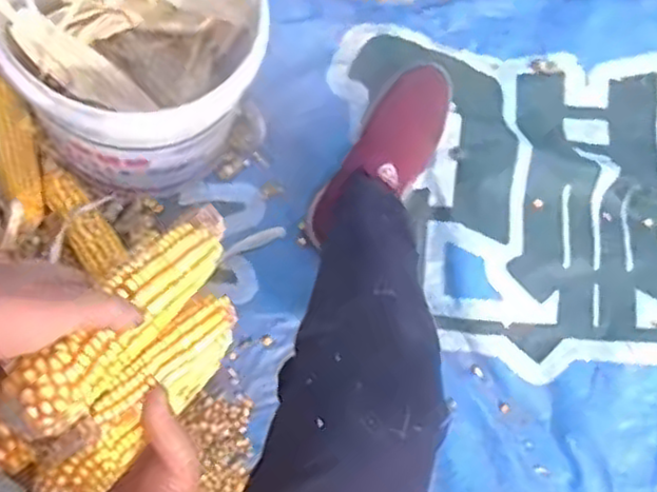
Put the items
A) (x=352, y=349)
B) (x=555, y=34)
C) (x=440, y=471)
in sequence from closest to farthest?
(x=352, y=349), (x=440, y=471), (x=555, y=34)

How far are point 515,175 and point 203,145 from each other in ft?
1.293

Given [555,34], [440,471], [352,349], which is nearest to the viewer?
[352,349]

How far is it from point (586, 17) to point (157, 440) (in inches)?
33.91

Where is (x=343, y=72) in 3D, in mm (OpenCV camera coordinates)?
(19, -215, 953)

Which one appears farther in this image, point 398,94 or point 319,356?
point 398,94

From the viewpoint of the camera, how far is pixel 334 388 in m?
0.528

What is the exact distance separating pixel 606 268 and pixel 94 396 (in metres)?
0.718

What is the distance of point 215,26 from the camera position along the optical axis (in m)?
0.827

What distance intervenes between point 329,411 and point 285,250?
1.494 feet

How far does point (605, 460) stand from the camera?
910 millimetres

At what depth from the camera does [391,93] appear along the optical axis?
905 millimetres

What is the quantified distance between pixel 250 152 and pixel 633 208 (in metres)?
0.497

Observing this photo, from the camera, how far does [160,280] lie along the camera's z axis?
1.515ft

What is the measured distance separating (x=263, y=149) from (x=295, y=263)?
0.154 m

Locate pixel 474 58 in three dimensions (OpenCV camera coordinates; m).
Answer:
(0.195, -0.247, 1.016)

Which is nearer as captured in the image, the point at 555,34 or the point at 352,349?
the point at 352,349

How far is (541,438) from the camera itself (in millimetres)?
922

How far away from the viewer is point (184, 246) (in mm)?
484

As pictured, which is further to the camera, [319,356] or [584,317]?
[584,317]

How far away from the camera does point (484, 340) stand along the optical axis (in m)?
0.961

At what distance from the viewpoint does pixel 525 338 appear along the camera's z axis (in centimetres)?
94.3

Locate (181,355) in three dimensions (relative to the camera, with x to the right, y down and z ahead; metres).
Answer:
(-0.096, 0.073, 0.478)
